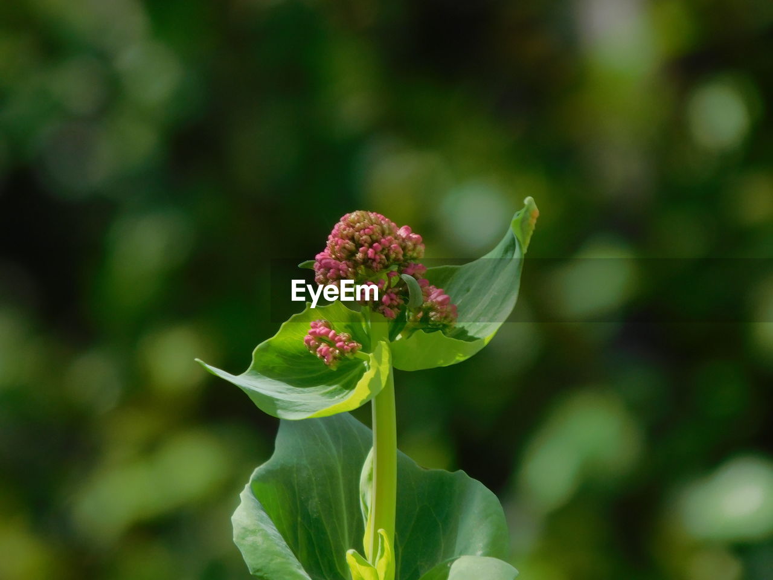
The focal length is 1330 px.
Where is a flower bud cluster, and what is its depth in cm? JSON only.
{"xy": [366, 248], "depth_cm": 33.2}
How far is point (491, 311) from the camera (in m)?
0.339
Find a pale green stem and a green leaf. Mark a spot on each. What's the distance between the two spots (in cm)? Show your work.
Pale green stem: at (384, 457), depth ≈ 34.2 cm
Green leaf: at (307, 373), depth ≈ 34.7 cm
Gap across the image ≈ 2.9 cm
Depth gap = 34.7 - 34.2 = 0.5 cm
Straight-line distance = sqrt(gap across the image^2 + depth gap^2) = sqrt(2.9^2 + 0.5^2) = 2.9 cm
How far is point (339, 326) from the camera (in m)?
0.348
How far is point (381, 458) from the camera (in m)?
0.342
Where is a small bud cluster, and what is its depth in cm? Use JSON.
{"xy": [329, 343], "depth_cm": 34.0}
